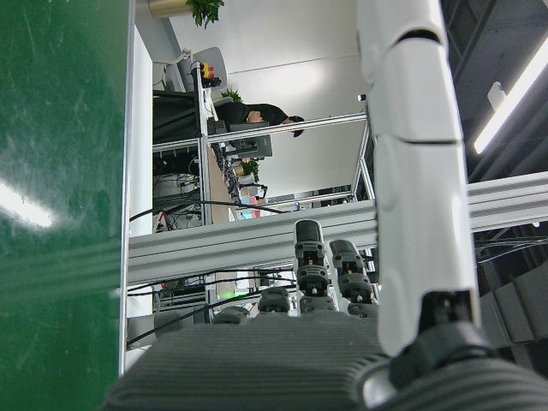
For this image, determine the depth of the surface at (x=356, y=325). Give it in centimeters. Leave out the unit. 11.2
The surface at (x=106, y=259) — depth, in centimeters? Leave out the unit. 35.9
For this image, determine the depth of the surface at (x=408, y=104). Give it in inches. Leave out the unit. 3.6
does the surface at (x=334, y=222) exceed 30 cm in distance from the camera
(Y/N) Y.
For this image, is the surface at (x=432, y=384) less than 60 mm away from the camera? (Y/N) N.
